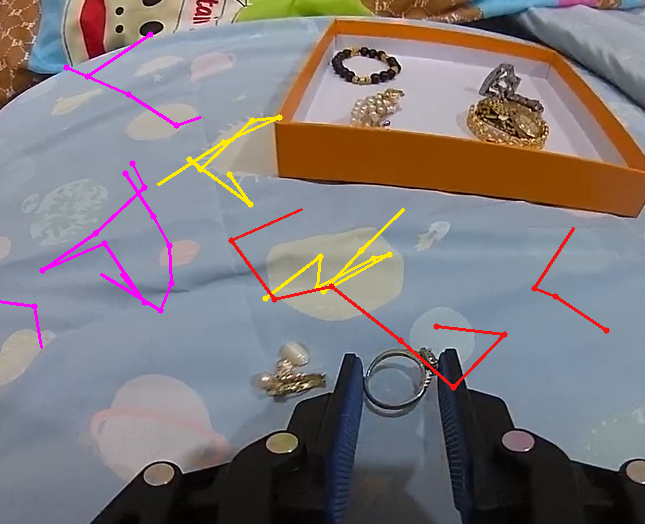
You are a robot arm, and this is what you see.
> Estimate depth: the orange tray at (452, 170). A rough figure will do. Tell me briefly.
Estimated at 7 in.
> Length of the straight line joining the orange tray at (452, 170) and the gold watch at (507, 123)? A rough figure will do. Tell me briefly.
About 3 in.
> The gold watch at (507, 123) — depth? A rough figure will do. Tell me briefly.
Roughly 9 in from the viewpoint.
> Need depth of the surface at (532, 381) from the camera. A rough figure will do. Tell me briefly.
Looks like 5 in.
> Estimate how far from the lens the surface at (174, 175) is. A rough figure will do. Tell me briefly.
Maybe 8 in.
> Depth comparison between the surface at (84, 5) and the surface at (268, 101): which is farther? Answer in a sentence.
The surface at (84, 5), it's more distant.
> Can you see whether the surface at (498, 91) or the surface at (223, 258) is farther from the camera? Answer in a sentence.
The surface at (498, 91) is deeper.
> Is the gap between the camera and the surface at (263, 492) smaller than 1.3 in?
nope
